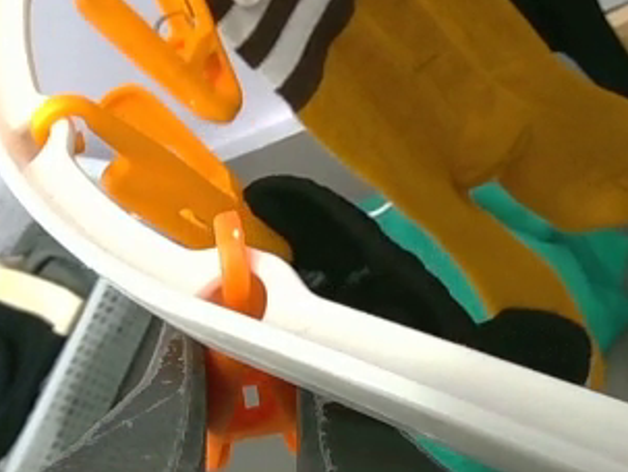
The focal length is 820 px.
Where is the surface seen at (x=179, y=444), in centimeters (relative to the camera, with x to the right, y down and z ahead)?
(-1.5, 2.3, 8.9)

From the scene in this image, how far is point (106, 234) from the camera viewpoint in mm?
140

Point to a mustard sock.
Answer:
(452, 75)

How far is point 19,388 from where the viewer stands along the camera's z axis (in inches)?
28.45

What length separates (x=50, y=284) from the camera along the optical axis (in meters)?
0.74

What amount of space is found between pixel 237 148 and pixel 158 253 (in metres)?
0.72

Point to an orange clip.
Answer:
(233, 427)

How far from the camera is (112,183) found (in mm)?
152

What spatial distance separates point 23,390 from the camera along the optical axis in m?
0.72

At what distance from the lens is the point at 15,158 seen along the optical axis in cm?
15.1

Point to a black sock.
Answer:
[388,266]

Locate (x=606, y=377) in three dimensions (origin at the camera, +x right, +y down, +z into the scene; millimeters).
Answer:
(190, 92, 536)

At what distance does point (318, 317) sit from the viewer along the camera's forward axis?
123 mm

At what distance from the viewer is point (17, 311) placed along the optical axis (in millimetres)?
762
